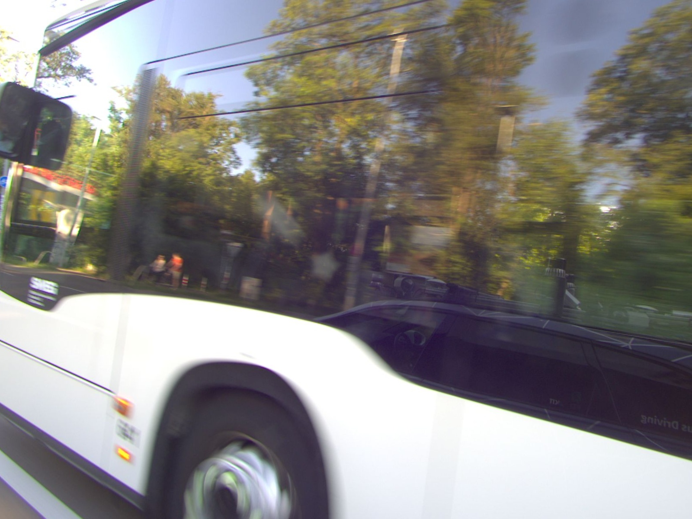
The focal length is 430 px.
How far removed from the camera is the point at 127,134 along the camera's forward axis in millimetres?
2439

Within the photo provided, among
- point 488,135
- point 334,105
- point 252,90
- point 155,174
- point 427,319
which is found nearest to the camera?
point 488,135

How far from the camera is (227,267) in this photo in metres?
1.93

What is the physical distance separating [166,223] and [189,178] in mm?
660

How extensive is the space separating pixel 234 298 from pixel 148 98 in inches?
43.7

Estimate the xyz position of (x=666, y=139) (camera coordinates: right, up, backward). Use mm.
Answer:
(785, 282, -1004)

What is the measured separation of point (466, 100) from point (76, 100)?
2360 mm

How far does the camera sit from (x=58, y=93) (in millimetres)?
2521

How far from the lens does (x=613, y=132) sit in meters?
1.08

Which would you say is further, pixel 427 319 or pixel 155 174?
pixel 427 319

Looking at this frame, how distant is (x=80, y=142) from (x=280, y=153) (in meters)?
1.36

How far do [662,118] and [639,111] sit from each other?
2.2 inches

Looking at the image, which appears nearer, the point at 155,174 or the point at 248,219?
the point at 248,219

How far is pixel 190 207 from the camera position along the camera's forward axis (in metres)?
1.90

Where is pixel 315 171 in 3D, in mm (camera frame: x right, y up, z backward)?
(-166, 457, -2352)

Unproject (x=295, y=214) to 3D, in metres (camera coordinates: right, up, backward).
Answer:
(-0.26, 0.23, -2.27)

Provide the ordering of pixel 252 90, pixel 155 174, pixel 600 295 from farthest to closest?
pixel 155 174
pixel 252 90
pixel 600 295

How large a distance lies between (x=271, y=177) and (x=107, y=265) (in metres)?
1.17

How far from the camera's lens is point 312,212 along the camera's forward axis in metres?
2.35

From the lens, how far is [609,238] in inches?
41.3

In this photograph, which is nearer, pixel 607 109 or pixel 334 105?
pixel 607 109

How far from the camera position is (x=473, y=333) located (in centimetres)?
284

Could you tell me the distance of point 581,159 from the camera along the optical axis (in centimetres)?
109
